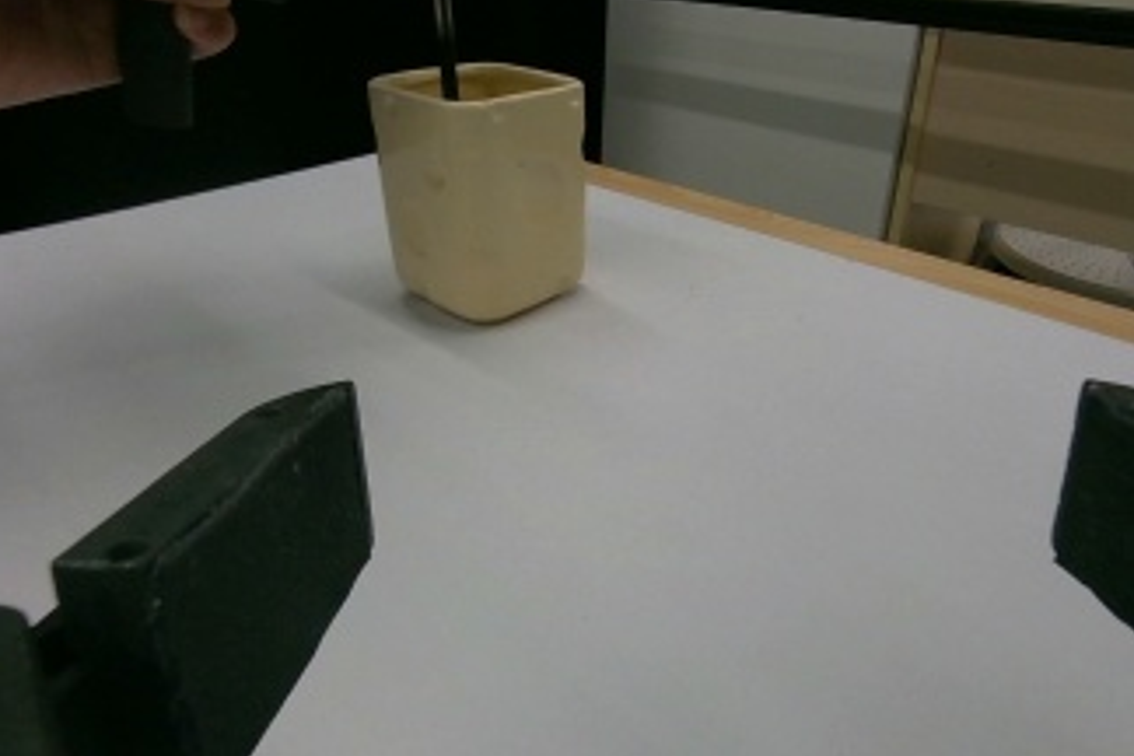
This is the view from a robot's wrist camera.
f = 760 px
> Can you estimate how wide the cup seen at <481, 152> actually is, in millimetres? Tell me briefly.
Side to side, the width of the cup seen at <481, 152> is about 97 millimetres.
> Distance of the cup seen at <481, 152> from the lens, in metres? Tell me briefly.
The camera is separated from the cup seen at <481, 152> by 0.329 metres.
